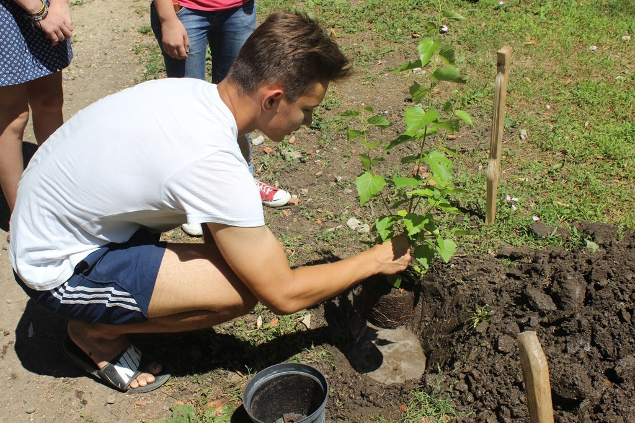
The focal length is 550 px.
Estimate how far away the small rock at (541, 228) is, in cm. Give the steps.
Opposite edges: (531, 224), (550, 234)
Physical span ≈ 12.9 cm
Span in the image = √((550 - 531)² + (234 - 224)²) = 21 px
Distance from the camera = focal length × physical span / span in the image = 550 × 12.9 / 21 = 337.9 cm
